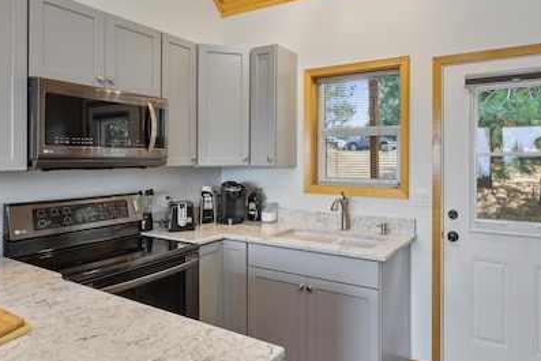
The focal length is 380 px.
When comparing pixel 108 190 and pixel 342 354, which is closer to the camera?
pixel 342 354

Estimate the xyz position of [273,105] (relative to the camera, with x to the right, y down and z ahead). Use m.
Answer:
(0.03, -0.57, 2.80)

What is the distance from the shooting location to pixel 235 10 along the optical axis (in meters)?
3.30

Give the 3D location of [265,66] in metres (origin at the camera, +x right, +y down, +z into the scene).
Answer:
(-0.03, -0.88, 2.84)

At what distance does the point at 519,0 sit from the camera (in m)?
2.04

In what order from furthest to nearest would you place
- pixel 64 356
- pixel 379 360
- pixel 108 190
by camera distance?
pixel 108 190 → pixel 379 360 → pixel 64 356

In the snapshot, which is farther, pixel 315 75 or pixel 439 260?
pixel 315 75

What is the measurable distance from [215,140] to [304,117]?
71 centimetres

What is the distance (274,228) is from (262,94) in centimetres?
102

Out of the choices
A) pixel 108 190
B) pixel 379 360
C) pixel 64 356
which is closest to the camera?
pixel 64 356

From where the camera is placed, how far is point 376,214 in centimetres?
265

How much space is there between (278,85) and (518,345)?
2.29 metres

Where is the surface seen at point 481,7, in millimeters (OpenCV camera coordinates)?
(1330, -1088, 2163)

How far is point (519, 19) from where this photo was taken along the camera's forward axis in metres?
2.05

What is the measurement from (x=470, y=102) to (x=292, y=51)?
1427mm

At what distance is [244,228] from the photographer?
286 cm

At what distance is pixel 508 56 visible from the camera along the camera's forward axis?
6.87 feet

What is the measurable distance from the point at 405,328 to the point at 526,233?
966 mm

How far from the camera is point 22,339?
115 centimetres

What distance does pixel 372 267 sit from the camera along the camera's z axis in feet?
6.80

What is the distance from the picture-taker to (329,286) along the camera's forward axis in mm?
2224

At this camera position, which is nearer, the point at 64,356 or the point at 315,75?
the point at 64,356

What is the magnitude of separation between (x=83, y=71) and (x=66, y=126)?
350 mm
